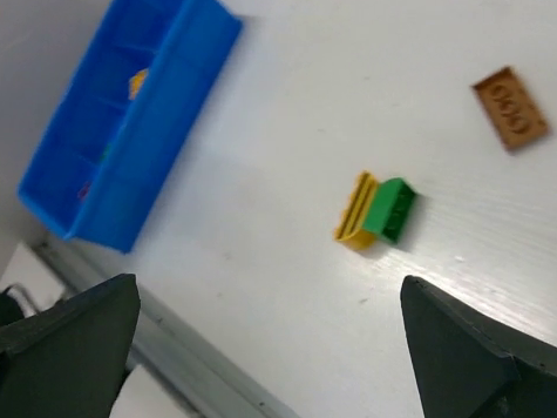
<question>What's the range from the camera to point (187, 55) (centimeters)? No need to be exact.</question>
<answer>55</answer>
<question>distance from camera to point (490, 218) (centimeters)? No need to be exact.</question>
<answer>33</answer>
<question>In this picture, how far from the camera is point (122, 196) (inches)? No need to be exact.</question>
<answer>22</answer>
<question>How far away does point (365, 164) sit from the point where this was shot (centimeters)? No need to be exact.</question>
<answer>42</answer>
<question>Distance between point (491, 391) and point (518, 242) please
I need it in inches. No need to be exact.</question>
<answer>11</answer>
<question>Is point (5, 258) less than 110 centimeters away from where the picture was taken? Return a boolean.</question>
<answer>True</answer>
